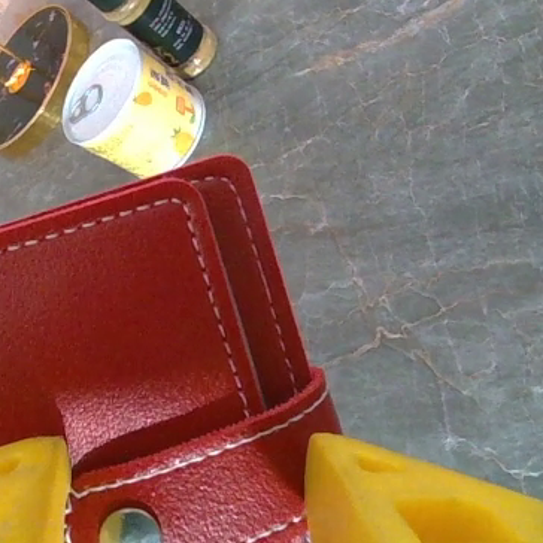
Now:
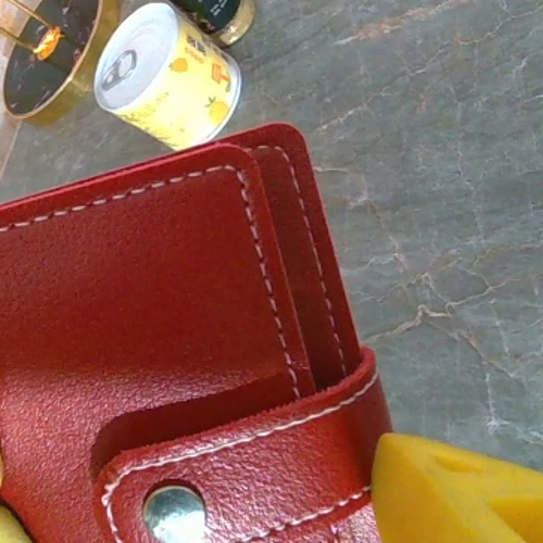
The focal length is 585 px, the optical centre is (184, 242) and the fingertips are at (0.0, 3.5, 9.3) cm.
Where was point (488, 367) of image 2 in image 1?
[443, 386]
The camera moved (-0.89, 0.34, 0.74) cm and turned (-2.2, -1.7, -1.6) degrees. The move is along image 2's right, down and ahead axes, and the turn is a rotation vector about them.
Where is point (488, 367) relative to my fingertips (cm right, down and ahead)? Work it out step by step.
In image 1: (443, 386)
Lens distortion: small
With the camera's turn undone = (443, 386) rotated by (2.2, 1.7, 1.6) degrees = (458, 372)
Disparity in x = 458 - 488 = -30 px
Pixels from centre = 458 - 184 = 274 px
Depth = (focal length × move right - pixels from centre × move ahead) / disparity = (585 × (-0.89) - 274 × 0.74) / (-30) = (-520.65 - 202.76) / (-30) = -723.41 / (-30) = 24.1 cm
Right of the camera = (x - centre x) × depth / focal length = (488 - 184) × 24.1 / 585 = 12.5 cm
Down from the camera = (y - centre y) × depth / focal length = (367 - 242) × 24.1 / 585 = 5.1 cm
From the fingertips = (right, down, depth) - fingertips = (12.5, 5.1, 24.1) - (0.0, 3.5, 9.3) = (12.5, 1.6, 14.8) cm
If I closed now, would that point be between the fingertips? no
